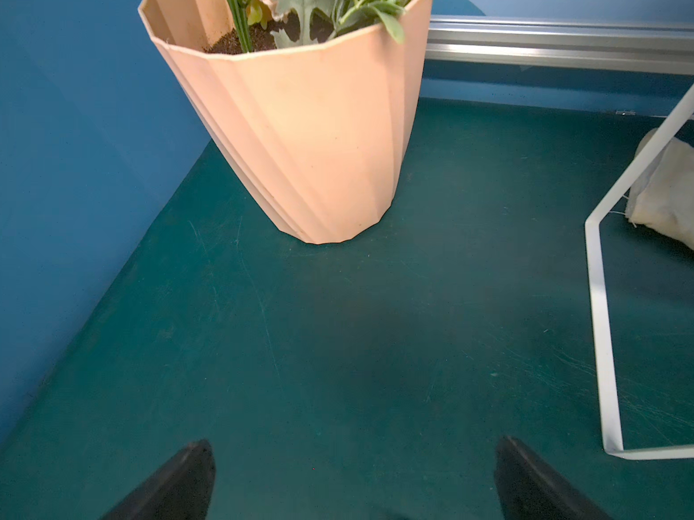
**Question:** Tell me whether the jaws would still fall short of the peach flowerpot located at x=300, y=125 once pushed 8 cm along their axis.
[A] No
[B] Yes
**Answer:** B

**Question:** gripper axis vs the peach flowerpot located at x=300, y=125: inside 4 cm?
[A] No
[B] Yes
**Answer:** A

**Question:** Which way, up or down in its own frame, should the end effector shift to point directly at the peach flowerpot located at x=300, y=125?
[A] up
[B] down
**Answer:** A

